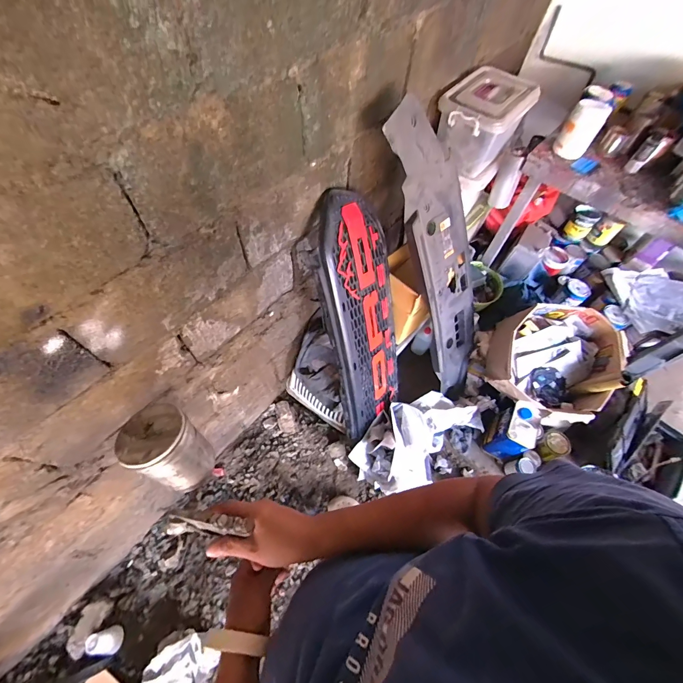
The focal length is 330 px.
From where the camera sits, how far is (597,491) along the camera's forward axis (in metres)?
0.237

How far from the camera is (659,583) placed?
0.166m

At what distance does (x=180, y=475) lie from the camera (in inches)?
15.73

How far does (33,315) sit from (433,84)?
47.82 inches

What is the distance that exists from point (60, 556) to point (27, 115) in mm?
1172

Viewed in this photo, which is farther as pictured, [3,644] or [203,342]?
[3,644]

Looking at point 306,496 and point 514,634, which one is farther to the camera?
point 306,496

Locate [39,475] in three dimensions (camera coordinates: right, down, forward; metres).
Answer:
(-0.706, 0.313, 0.768)

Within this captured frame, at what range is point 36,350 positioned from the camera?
58.2cm

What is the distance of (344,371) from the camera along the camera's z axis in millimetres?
1136

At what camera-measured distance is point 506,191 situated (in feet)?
4.281

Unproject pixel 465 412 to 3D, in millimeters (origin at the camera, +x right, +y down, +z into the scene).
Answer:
(519, 294, 1372)

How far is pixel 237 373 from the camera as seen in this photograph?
114.2 centimetres

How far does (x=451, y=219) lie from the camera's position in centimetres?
112.9

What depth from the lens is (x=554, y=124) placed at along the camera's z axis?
156.3 cm

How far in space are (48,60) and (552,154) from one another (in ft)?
4.404

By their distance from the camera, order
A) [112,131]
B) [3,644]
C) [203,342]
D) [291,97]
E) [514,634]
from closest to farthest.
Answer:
[514,634]
[112,131]
[291,97]
[203,342]
[3,644]

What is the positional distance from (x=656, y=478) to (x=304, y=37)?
2030 mm

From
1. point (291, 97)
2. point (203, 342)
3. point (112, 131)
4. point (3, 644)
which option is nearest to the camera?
point (112, 131)

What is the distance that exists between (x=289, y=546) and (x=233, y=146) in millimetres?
691

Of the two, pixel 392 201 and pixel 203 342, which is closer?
pixel 203 342

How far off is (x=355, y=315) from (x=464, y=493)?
28.18 inches

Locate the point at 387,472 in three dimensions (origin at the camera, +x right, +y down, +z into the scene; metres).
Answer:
(0.186, 0.529, 1.323)
